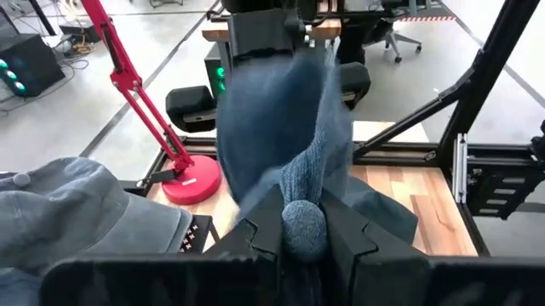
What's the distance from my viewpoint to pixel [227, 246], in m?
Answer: 0.061 metres.
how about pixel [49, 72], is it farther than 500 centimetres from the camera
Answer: No.
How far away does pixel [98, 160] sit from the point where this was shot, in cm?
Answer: 206.8 centimetres.
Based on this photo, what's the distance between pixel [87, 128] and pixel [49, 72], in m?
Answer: 1.091 metres.
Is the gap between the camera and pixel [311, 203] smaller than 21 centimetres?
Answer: Yes.
